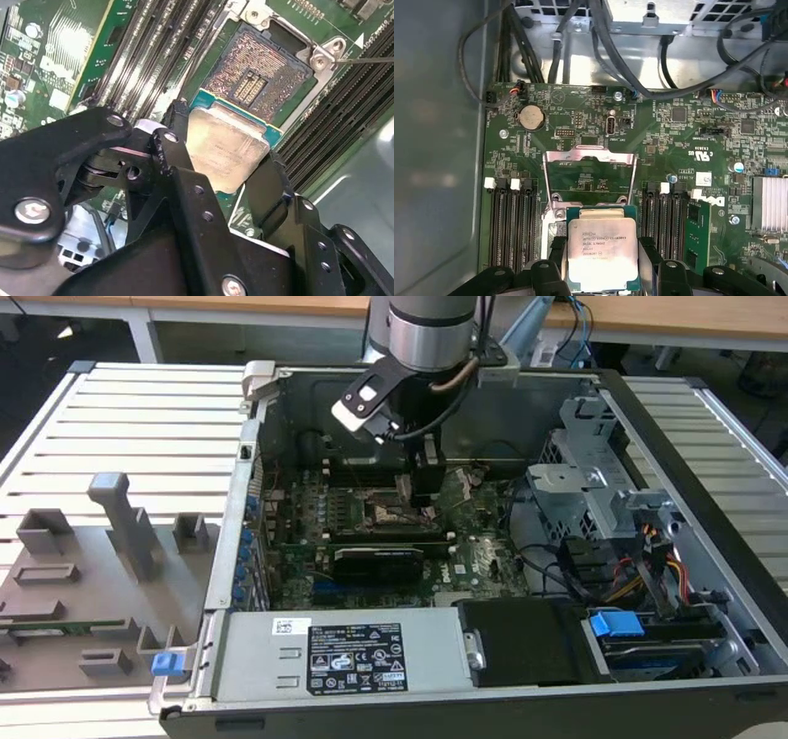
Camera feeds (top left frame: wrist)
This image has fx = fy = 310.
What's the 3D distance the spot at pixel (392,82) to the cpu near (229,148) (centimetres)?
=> about 11.5 centimetres
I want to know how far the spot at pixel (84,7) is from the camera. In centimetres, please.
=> about 16.6 centimetres
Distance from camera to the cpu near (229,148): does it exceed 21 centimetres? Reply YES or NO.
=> NO
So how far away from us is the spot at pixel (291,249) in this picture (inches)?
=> about 3.7 inches
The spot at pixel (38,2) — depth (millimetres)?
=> about 165 millimetres
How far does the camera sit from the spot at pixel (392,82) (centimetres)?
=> about 18.0 centimetres
